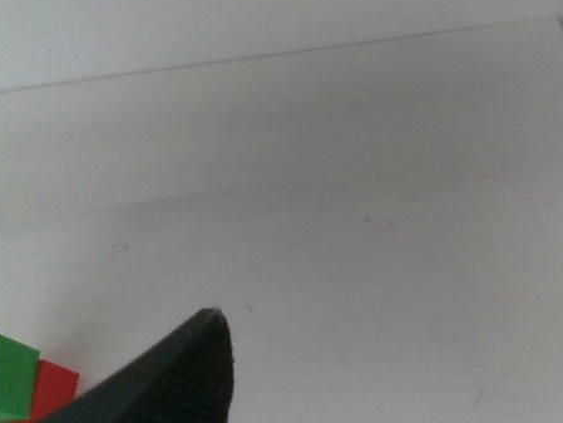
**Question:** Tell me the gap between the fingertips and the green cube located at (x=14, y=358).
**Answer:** 38.1 centimetres, roughly.

